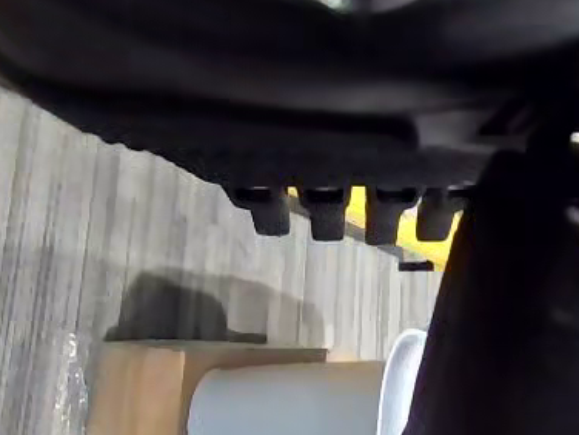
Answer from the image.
depth margin the spot at column 113, row 330 over the spot at column 119, row 13 (centimeters) ... 69.2
range to the spot at column 165, row 253 (centimeters) ... 83.8
farther of the spot at column 488, row 48 and the spot at column 345, row 167 ... spot at column 345, row 167
the spot at column 165, row 253 ↔ the spot at column 444, row 380 distance (centimeters) ... 81.9
straight-line distance the spot at column 488, row 48 to the spot at column 33, row 162 (centimeters) ... 74.3
